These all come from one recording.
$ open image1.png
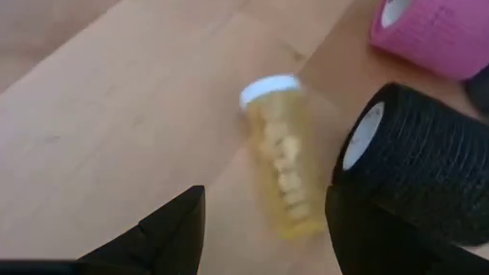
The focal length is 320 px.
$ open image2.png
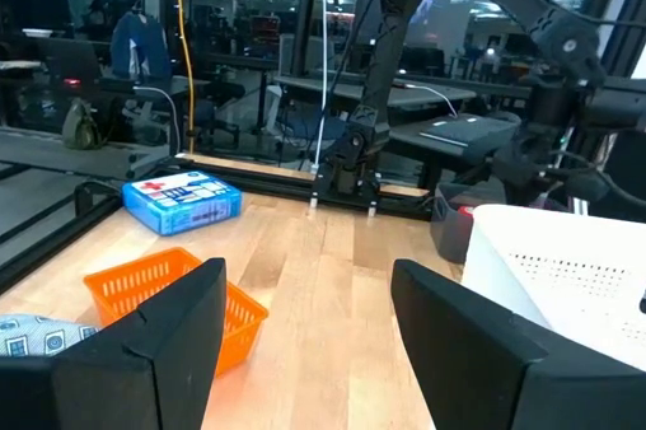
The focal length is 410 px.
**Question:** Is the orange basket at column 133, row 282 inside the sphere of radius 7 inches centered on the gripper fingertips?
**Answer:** nope

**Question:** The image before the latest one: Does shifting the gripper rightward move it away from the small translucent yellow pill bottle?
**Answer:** nope

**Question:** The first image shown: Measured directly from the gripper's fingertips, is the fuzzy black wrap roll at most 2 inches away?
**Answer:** nope

